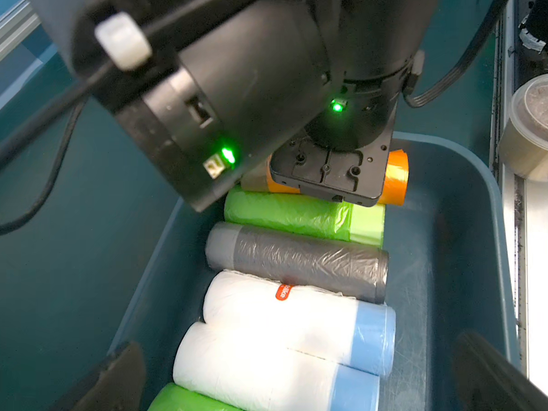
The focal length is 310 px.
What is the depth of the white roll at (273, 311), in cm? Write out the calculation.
True size ≈ 14.3 cm
Opposite edges: (206, 294), (393, 343)
Size in the image = √((393 - 206)² + (343 - 294)²) = 193 px
Depth = focal length · true size / size in the image = 310 · 14.3 / 193 = 23.0 cm
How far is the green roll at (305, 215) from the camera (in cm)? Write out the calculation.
True size ≈ 14.1 cm
Opposite edges: (225, 204), (383, 226)
Size in the image = √((383 - 225)² + (226 - 204)²) = 160 px
Depth = focal length · true size / size in the image = 310 · 14.1 / 160 = 27.3 cm
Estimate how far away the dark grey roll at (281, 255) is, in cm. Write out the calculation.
True size ≈ 15.2 cm
Opposite edges: (207, 240), (386, 277)
Size in the image = √((386 - 207)² + (277 - 240)²) = 183 px
Depth = focal length · true size / size in the image = 310 · 15.2 / 183 = 25.7 cm
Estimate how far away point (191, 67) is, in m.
0.066
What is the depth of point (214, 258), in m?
0.266
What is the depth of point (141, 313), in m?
0.221
